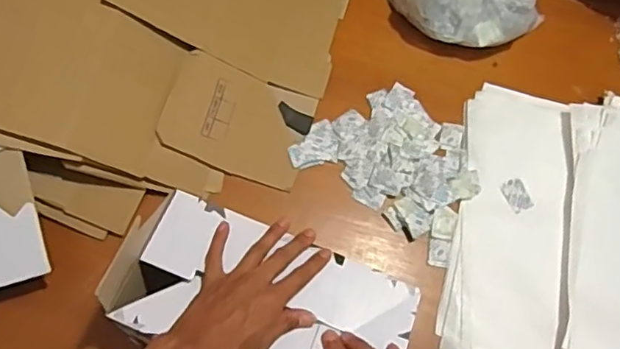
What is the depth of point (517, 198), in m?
0.747
